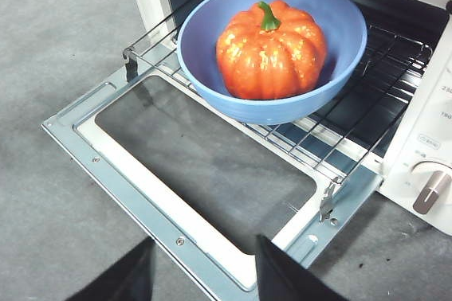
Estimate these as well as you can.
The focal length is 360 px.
Measured in the wrist cam image, the blue bowl at (341,21)'s vertical distance from the end effector's aim line is 72 mm up.
Looking down the gripper's axis, the fingertips are behind the orange pumpkin at (272,44) by 158 mm.
In the wrist camera image, the vertical offset of the orange pumpkin at (272,44) from the gripper's pointing line is 57 mm up.
To be in line with the blue bowl at (341,21), the fingertips should slide 103 mm to the right.
The along-axis distance from the fingertips to the blue bowl at (341,21) works out to 185 mm.
The arm's lateral step to align the jaws with the orange pumpkin at (272,44) is 47 mm to the right.
